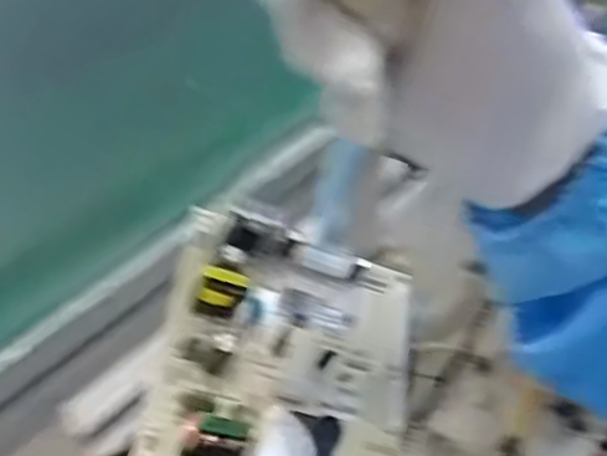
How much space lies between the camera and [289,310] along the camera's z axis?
35.7 centimetres

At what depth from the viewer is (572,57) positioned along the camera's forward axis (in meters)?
0.23

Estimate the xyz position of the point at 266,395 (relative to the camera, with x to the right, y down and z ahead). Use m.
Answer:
(-0.013, 0.065, 0.334)

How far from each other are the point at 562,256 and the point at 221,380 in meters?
0.14

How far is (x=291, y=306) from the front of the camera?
0.36 meters

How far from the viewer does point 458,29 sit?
0.22 m

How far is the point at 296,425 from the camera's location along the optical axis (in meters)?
0.30

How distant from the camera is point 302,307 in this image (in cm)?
36.2

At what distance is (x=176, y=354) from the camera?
330 mm

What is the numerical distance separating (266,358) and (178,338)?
0.115 ft

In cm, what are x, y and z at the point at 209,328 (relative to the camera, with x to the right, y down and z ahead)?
(-3.5, 3.9, 34.1)

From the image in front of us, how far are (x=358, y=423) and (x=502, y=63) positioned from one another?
0.552ft

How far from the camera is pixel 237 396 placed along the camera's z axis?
0.33m

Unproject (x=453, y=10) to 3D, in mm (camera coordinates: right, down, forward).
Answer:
(40, -57, 222)

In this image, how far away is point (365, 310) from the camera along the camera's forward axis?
0.38 meters
